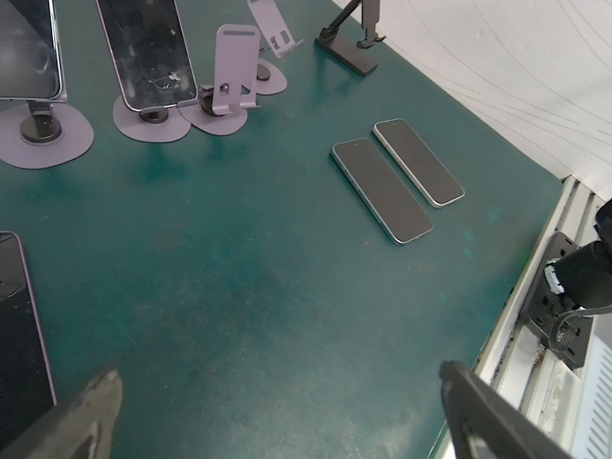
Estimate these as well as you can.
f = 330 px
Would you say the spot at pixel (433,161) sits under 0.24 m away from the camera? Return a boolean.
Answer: false
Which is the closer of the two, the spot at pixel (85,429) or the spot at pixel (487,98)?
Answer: spot at pixel (85,429)
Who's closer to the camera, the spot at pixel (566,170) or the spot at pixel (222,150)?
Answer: spot at pixel (222,150)
